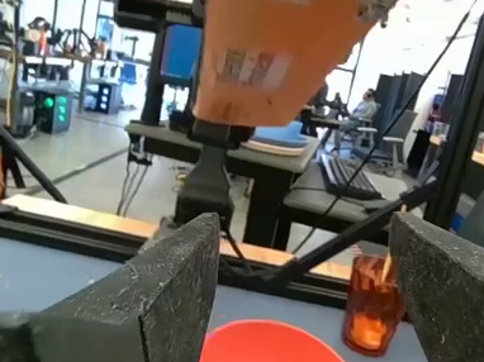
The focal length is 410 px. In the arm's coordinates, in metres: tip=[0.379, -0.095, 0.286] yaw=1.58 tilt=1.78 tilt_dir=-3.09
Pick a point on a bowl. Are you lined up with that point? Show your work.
Bowl: pixel (273, 361)
Where the gripper would land if it went straight down: (307, 235)
Gap right in the image: about 0.042 m (measured parallel to the ground, though from here the point appears left of the landing spot)
Gap up in the image: about 0.303 m (measured parallel to the ground, though from here the point appears below the landing spot)
Image right, in the arm's axes = (cos(yaw), sin(yaw)) = (cos(1.58), sin(1.58)) = (-0.009, 1.000)
Image up, in the arm's axes = (-sin(yaw), cos(yaw)) = (-1.000, -0.009)
Move = gap right * image right + gap up * image up = 0.042 * (-0.009, 1.000) + 0.303 * (-1.000, -0.009) = (-0.303, 0.039) m
Goal = tip + move = (0.379, -0.095) + (-0.303, 0.039) = (0.076, -0.056) m
Length of the move = sqrt((-0.303)^2 + 0.039^2) = 0.305 m
Lined up (within 0.02 m)? 0.305 >= 0.02, so no
